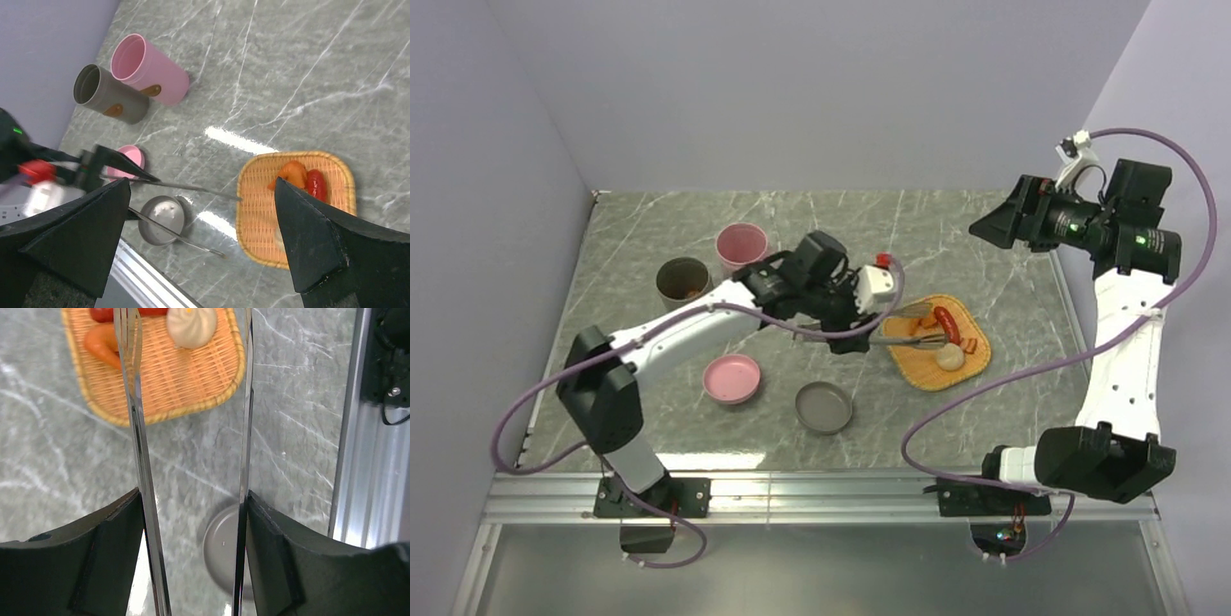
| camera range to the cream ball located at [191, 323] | 11.0 inches. |
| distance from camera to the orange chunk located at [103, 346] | 11.2 inches. |
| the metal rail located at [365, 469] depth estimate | 13.1 inches. |
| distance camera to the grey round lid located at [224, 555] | 12.4 inches. |
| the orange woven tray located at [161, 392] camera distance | 12.0 inches. |
